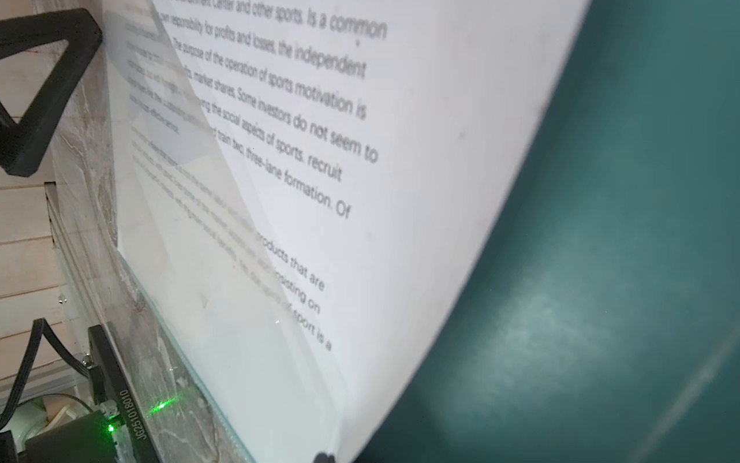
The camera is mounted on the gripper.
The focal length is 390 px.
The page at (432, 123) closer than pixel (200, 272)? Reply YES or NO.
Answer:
YES.
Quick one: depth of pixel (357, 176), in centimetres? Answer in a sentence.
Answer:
The z-distance from the camera to pixel (357, 176) is 7.4 centimetres.
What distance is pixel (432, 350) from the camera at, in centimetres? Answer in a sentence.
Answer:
The depth of pixel (432, 350) is 7.0 centimetres.
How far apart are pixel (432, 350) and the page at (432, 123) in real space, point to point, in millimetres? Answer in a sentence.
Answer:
Between pixel (432, 350) and the page at (432, 123), the distance is 37 millimetres.
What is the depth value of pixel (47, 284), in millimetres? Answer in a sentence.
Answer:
Pixel (47, 284) lies at roughly 485 millimetres from the camera.
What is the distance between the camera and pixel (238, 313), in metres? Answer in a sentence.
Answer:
The camera sees pixel (238, 313) at a depth of 0.125 metres.
